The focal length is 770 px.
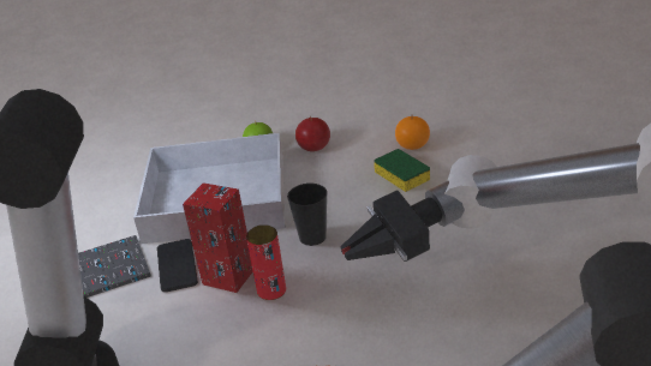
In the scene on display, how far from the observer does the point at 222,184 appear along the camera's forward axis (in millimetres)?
1671

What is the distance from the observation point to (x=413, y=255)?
1.281 m

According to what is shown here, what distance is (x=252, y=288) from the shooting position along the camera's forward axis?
137.7 centimetres

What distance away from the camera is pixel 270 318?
1.307m

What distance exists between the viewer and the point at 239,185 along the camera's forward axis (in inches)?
65.39

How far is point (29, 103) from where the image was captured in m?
0.960

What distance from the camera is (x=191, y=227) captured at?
1320mm

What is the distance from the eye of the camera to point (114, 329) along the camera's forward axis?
4.327ft
